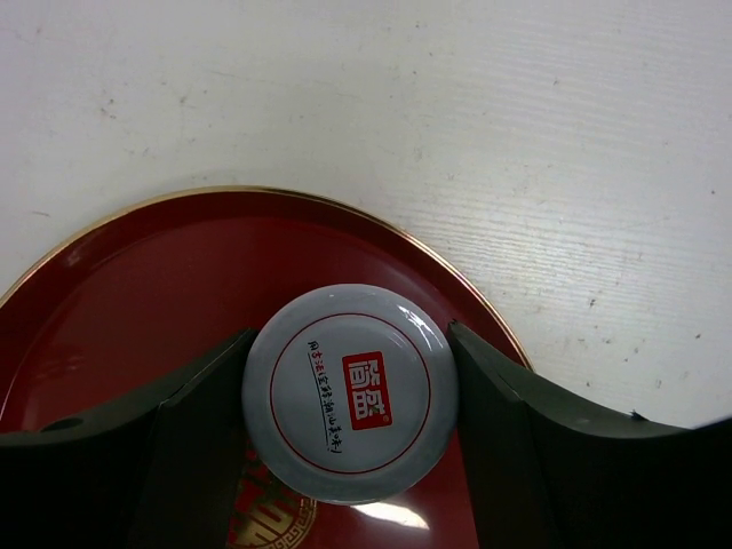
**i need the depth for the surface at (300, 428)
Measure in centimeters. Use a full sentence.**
Measured from the camera, the surface at (300, 428) is 12.2 cm away.

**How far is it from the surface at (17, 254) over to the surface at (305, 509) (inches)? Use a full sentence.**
In the real scene, the surface at (17, 254) and the surface at (305, 509) are separated by 8.1 in, point to point.

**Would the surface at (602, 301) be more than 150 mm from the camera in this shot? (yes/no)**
Yes.

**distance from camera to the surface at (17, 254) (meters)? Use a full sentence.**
The distance from the camera to the surface at (17, 254) is 0.240 m.

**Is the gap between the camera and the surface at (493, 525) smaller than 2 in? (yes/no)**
No.

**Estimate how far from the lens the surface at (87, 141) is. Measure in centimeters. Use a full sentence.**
From the viewpoint of this photo, the surface at (87, 141) is 24.0 cm away.

